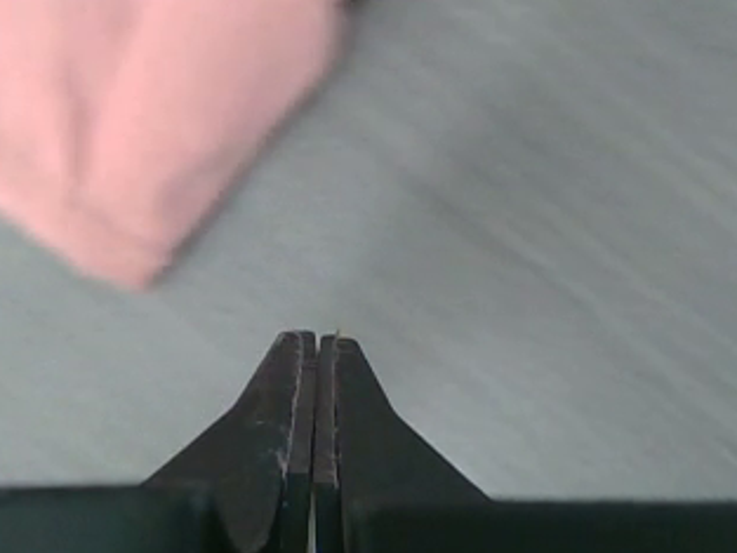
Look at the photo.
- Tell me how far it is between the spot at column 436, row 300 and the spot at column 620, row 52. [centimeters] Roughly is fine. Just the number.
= 9
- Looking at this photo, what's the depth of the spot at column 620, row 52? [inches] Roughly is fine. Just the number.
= 11
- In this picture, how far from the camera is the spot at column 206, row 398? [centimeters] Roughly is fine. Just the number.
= 29
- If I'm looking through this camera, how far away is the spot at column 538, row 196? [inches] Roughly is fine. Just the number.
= 11
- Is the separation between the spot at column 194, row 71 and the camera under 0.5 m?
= yep
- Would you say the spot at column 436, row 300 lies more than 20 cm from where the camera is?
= yep
